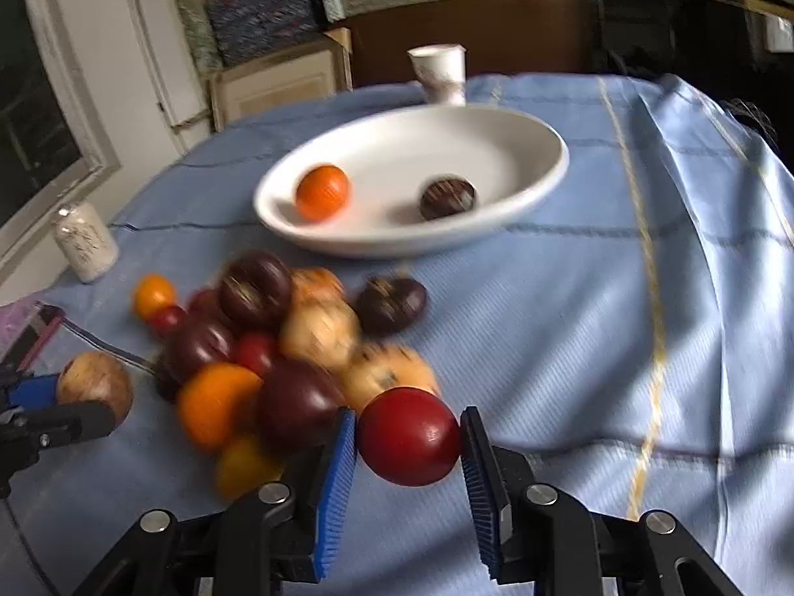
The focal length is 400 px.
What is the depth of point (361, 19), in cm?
112.2
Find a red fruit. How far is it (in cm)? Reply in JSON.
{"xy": [409, 436], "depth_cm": 11.1}
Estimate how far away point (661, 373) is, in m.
0.15
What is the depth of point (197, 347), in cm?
18.1
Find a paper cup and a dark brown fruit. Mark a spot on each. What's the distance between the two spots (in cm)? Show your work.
Paper cup: at (441, 73), depth: about 46.0 cm
Dark brown fruit: at (447, 198), depth: about 25.8 cm
Gap in the image plane: about 24.3 cm
Depth gap = 46.0 - 25.8 = 20.2 cm
Distance = sqrt(gap in the image plane^2 + depth gap^2) = sqrt(24.3^2 + 20.2^2) = 31.6 cm
